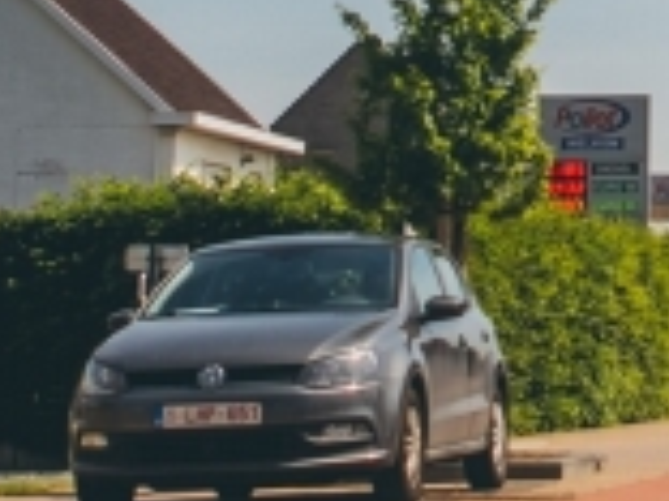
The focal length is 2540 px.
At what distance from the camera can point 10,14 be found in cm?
4664

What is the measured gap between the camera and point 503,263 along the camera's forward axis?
26463mm

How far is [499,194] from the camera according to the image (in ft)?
60.7

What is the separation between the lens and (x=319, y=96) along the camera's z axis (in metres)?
62.6

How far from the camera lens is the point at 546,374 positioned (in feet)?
90.4

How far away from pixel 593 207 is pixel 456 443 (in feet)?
86.0

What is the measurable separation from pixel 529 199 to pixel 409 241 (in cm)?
468

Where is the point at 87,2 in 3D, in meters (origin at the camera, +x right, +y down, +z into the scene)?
(-4.46, -4.68, 49.99)

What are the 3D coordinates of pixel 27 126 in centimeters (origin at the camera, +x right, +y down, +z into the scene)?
(-511, -214, 4602)

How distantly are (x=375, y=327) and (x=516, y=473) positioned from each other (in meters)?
3.34

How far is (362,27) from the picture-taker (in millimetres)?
18659

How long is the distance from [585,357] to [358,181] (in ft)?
36.9

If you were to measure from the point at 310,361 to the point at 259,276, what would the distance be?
4.46ft

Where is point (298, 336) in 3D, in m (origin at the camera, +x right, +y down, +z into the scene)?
(-0.15, 0.42, 12.62)

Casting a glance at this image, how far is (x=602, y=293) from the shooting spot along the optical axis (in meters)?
30.6

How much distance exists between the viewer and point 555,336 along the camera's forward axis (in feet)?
91.9

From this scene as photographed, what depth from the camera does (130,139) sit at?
45.0m
